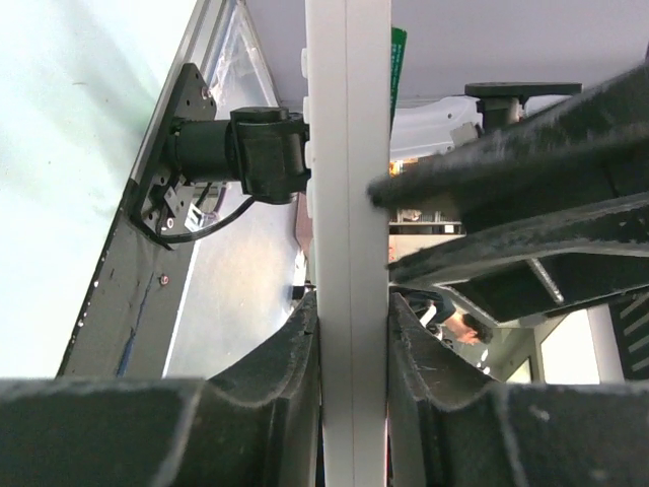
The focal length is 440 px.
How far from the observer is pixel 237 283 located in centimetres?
62.3

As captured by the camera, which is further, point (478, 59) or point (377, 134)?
point (478, 59)

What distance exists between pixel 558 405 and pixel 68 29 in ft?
1.31

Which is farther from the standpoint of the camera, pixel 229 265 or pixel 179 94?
pixel 229 265

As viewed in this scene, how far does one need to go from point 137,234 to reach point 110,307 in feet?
0.23

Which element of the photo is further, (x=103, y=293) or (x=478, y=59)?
(x=478, y=59)

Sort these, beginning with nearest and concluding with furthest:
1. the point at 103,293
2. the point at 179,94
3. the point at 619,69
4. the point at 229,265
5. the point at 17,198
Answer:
the point at 17,198, the point at 103,293, the point at 179,94, the point at 229,265, the point at 619,69

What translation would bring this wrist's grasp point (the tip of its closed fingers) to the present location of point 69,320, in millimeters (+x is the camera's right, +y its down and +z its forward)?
(-196, 36, 183)

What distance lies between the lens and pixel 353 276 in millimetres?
111

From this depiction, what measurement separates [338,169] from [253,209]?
1.912 ft

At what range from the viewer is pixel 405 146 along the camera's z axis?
44.7cm

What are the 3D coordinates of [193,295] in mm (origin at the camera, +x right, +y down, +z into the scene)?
(-145, 58, 499)

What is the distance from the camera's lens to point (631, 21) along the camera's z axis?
0.59 metres

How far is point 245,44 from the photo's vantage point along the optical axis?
0.64 metres

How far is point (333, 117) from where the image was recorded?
9.9 cm

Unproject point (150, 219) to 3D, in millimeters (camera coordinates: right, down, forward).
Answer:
(-158, -22, 412)

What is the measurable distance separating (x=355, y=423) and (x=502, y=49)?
0.70m

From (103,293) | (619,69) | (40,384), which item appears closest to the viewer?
(40,384)

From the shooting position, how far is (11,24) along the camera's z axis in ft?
0.95

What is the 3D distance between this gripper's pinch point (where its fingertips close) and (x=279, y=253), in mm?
656

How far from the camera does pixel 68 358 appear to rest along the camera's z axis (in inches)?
12.93

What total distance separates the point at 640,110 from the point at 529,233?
55 mm

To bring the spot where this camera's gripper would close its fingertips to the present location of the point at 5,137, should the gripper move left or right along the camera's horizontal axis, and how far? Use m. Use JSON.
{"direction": "left", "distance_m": 0.207}

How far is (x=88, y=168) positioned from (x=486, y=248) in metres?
0.34

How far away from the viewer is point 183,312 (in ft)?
1.56

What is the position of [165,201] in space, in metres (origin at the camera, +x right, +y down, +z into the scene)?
(-0.149, -0.040, 0.425)

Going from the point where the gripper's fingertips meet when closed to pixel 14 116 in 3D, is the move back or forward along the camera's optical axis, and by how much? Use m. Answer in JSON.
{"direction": "forward", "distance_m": 0.141}
